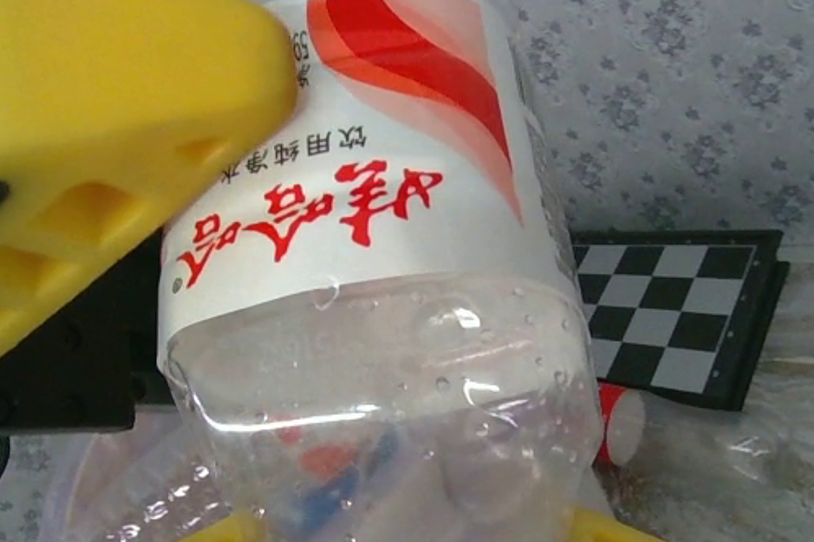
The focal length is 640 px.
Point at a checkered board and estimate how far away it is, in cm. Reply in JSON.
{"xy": [682, 304], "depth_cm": 55.3}
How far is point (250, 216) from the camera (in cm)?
7.7
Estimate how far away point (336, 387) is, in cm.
7.2
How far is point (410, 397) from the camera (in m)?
0.072
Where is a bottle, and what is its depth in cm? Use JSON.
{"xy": [374, 342], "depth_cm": 7.3}
